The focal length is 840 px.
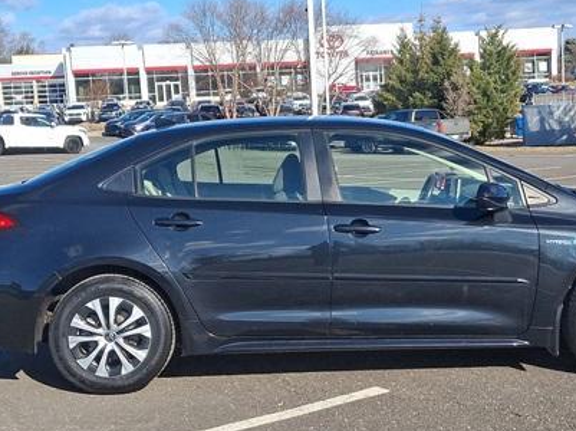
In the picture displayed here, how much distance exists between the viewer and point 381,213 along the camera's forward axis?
480 cm

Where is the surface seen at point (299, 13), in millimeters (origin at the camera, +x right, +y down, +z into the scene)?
(599, -10469, 43305)

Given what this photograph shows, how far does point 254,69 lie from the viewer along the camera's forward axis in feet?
146

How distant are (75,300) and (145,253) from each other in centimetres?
48

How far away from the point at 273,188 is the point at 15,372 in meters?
2.05

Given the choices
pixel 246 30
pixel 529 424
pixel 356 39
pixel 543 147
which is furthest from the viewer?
pixel 356 39

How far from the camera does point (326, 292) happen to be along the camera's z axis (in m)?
4.78

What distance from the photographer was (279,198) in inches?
193

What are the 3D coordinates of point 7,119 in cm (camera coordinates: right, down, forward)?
(-1147, -394, 3539)

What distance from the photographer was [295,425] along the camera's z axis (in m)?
4.34

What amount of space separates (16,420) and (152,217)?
1.30 metres

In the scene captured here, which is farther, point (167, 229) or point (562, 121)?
point (562, 121)

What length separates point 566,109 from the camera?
1292 inches

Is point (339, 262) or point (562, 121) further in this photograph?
point (562, 121)

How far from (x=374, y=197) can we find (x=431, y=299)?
2.24 feet

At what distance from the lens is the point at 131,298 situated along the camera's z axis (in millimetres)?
4848

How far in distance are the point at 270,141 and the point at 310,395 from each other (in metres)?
1.51

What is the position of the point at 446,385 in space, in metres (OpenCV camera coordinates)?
(0.91, 0.98, 4.81)

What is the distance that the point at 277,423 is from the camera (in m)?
4.39

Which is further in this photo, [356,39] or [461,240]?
[356,39]

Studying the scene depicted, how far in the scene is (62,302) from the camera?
4.88m

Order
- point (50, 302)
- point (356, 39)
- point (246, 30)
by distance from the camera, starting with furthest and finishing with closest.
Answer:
point (356, 39) → point (246, 30) → point (50, 302)

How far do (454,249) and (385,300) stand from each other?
49cm
